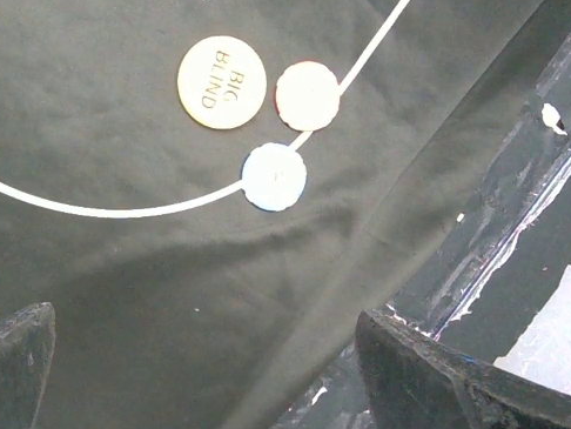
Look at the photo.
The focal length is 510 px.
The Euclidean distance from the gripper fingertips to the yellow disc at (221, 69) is 184 mm.
